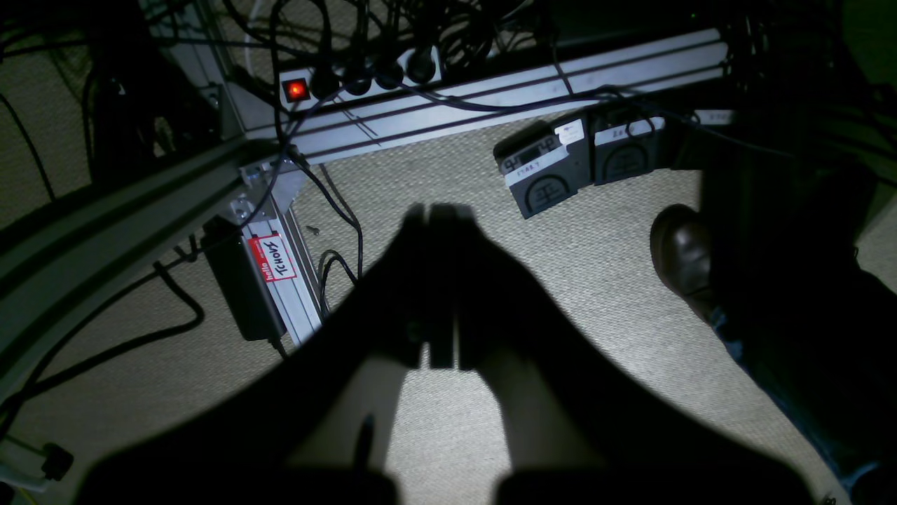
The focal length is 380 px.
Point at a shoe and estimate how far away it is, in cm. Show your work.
Position in the image: (680, 233)
Opposite edges: (677, 204), (685, 301)
Span in the image = sqrt((685 - 677)**2 + (301 - 204)**2) = 97 px
Real span ~ 17.8 cm
Distance = focal length * real span / span in the image = 380 * 17.8 / 97 = 69.7 cm
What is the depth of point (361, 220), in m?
0.626
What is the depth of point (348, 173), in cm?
59.0
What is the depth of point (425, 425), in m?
0.915
